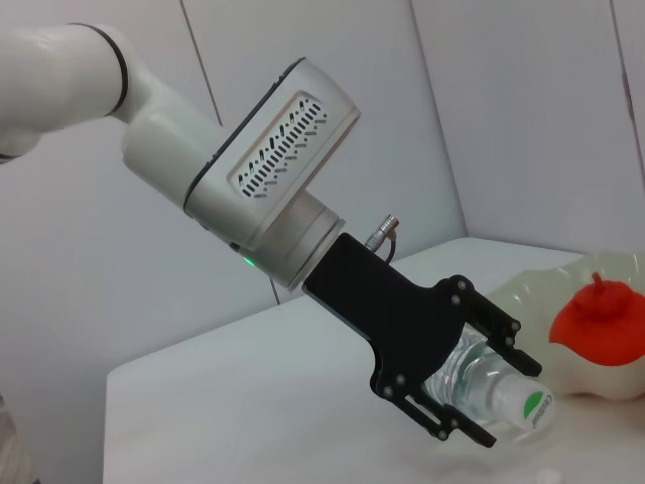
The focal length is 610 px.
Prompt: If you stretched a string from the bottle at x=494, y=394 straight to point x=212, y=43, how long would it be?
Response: 65.2 centimeters

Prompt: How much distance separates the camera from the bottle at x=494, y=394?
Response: 40.1 centimeters

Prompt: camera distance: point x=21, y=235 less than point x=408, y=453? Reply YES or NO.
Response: NO

